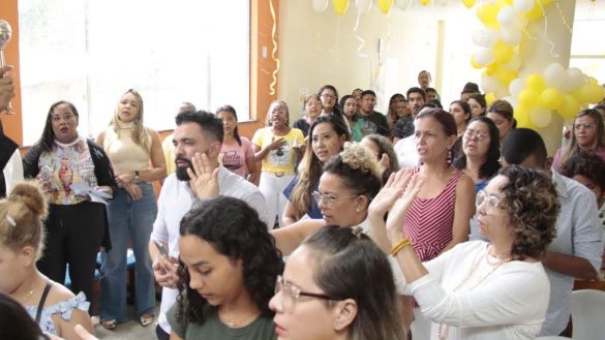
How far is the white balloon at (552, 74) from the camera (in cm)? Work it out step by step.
Edges: (554, 62), (554, 87)
True size: about 24.3 cm
Apparent size = 87 - 62 = 25 px
Focal length: about 640 px
Depth = focal length * true size / apparent size = 640 * 24.3 / 25 = 622.1 cm
